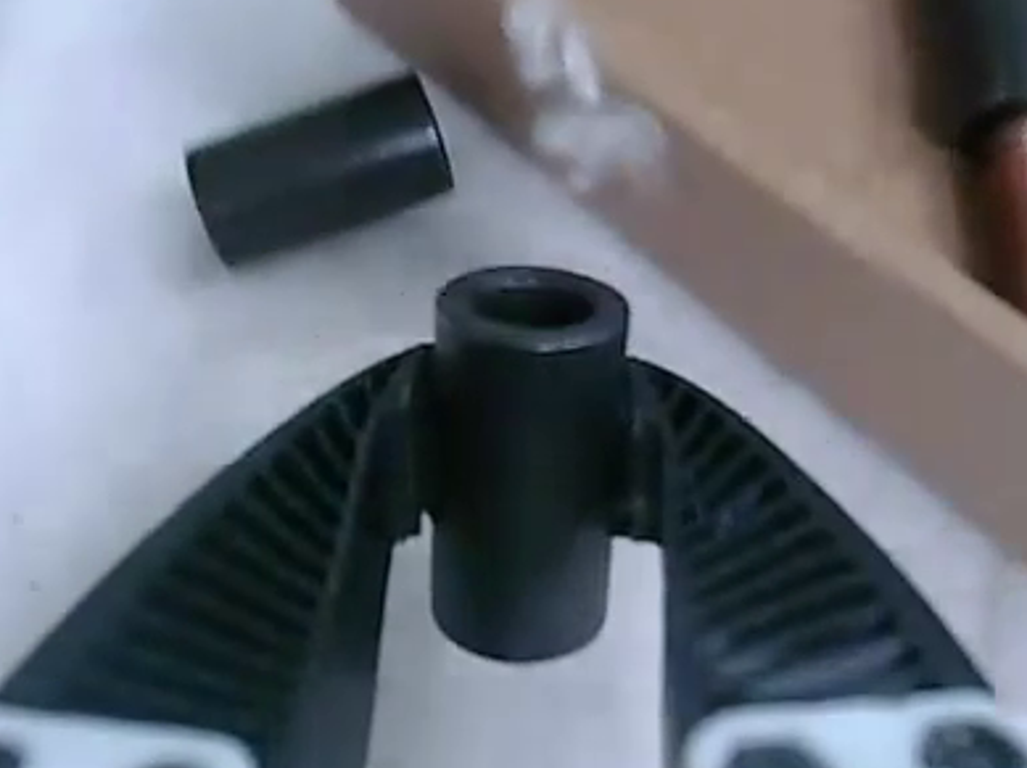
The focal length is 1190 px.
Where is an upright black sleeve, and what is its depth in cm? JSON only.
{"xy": [526, 463], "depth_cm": 11.2}
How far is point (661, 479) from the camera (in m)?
0.109
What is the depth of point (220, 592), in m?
0.090
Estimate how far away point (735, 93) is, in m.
0.177
